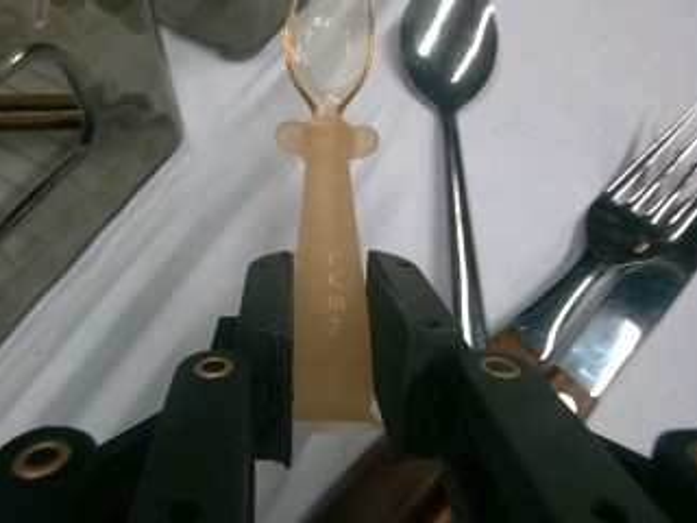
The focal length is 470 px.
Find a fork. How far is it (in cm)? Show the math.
Location: (639, 212)
Edge pixels: (594, 204), (648, 258)
Apparent size = √((648 − 594)² + (258 − 204)²) = 76 px
Physical size ≈ 2.2 cm
Depth = focal length × physical size / apparent size = 470 × 2.2 / 76 = 13.6 cm
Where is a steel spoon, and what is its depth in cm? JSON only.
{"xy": [447, 27], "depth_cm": 16.9}
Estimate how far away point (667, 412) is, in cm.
12.4
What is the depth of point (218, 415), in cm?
6.1
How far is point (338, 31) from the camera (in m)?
0.157
